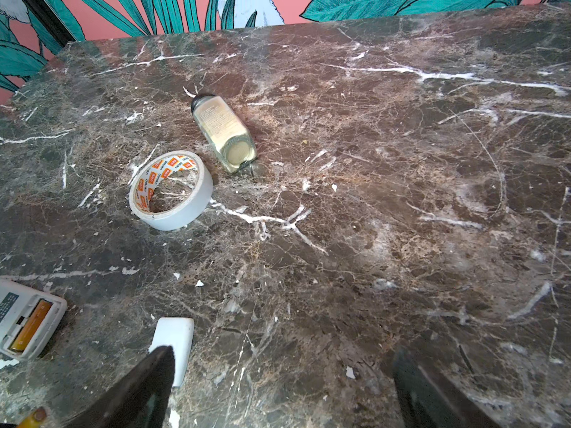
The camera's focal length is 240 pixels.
If the tape roll were slid sideways to the farther side edge of the photo, which edge would it reach, right or left?
Right.

After a vertical flip (top swapped with bottom), which half of the image would the tape roll be in, right or left?
Left.

Is the gripper's horizontal pixel coordinate larger or smaller than the small beige bottle at 226,132's, when x is measured from the right edge of the camera image?
Smaller.

